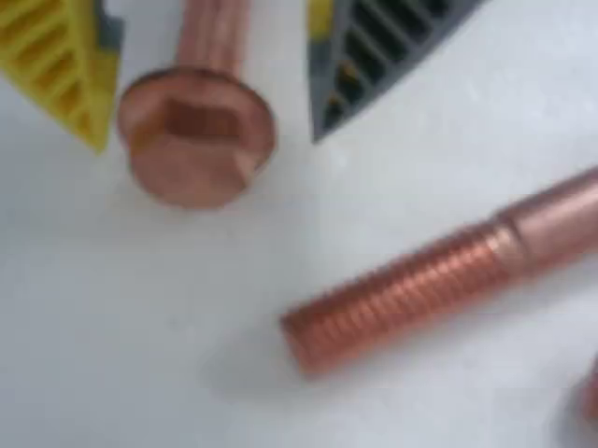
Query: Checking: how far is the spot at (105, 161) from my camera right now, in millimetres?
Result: Estimated at 146mm.
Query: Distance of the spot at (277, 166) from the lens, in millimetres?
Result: Depth: 146mm.
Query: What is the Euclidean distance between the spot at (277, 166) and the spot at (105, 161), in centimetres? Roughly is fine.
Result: Around 6cm, point to point.
